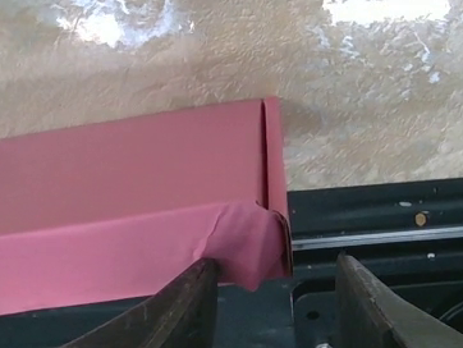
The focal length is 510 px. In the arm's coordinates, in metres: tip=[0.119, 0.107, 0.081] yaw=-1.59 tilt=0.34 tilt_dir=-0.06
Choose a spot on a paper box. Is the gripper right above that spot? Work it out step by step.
Paper box: at (85, 214)
Where the gripper would land: (271, 262)
Offset right in the picture: about -0.053 m
Offset up in the picture: about 0.016 m
Picture right, in the arm's axes = (cos(yaw), sin(yaw)) = (cos(-1.59), sin(-1.59)) = (-0.019, -1.000)
Picture up, in the arm's axes = (-sin(yaw), cos(yaw)) = (1.000, -0.019)
Move = offset right * picture right + offset up * picture up = -0.053 * (-0.019, -1.000) + 0.016 * (1.000, -0.019) = (0.017, 0.053) m
Target = tip + move = (0.119, 0.107) + (0.017, 0.053) = (0.136, 0.160) m
Distance to move = sqrt(0.017^2 + 0.053^2) = 0.056 m
Lined up (within 0.02 m)? 0.056 >= 0.02, so no
